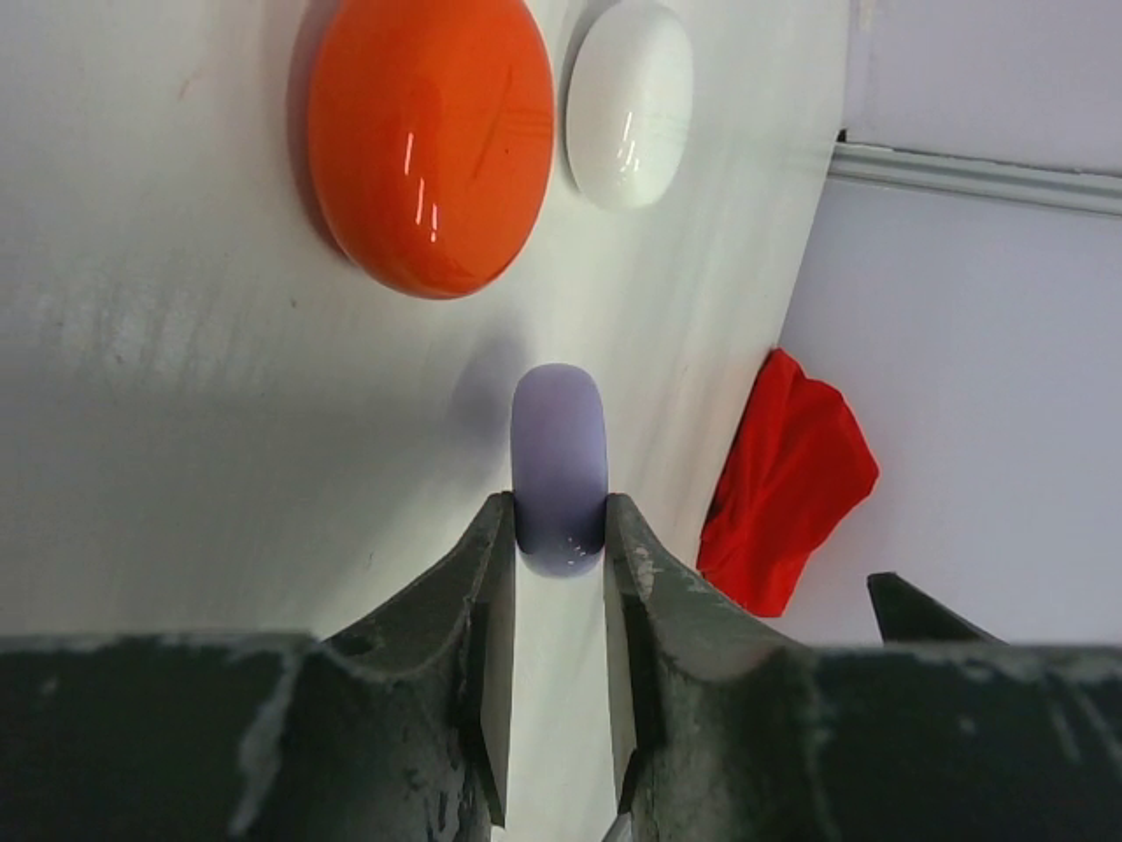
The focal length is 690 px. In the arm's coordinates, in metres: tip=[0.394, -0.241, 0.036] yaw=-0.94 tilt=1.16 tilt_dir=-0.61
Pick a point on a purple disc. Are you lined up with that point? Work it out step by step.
Purple disc: pixel (560, 456)
Spot straight below the gripper: (454, 476)
Gap right in the picture ≈ -0.004 m
Gap up in the picture ≈ 0.018 m
Picture right, in the arm's axes = (cos(yaw), sin(yaw)) = (cos(-0.94), sin(-0.94)) = (0.590, -0.808)
Picture up, in the arm's axes = (-sin(yaw), cos(yaw)) = (0.808, 0.590)
Move = gap right × picture right + gap up × picture up = -0.004 × (0.590, -0.808) + 0.018 × (0.808, 0.590) = (0.012, 0.014) m
Goal = tip + move = (0.394, -0.241) + (0.012, 0.014) = (0.406, -0.227) m
Distance to move = √(0.012² + 0.014²) = 0.018 m
Lined up (within 0.02 m)? 0.018 < 0.02, so yes
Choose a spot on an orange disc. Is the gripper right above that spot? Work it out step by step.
Orange disc: pixel (425, 139)
Spot straight below the gripper: (454, 476)
Gap right in the picture ≈ -0.026 m
Gap up in the picture ≈ 0.080 m
Picture right, in the arm's axes = (cos(yaw), sin(yaw)) = (cos(-0.94), sin(-0.94)) = (0.590, -0.808)
Picture up, in the arm's axes = (-sin(yaw), cos(yaw)) = (0.808, 0.590)
Move = gap right × picture right + gap up × picture up = -0.026 × (0.590, -0.808) + 0.080 × (0.808, 0.590) = (0.049, 0.068) m
Goal = tip + move = (0.394, -0.241) + (0.049, 0.068) = (0.443, -0.173) m
Distance to move = √(0.049² + 0.068²) = 0.084 m
Lined up (within 0.02 m)? 0.084 ≥ 0.02, so no
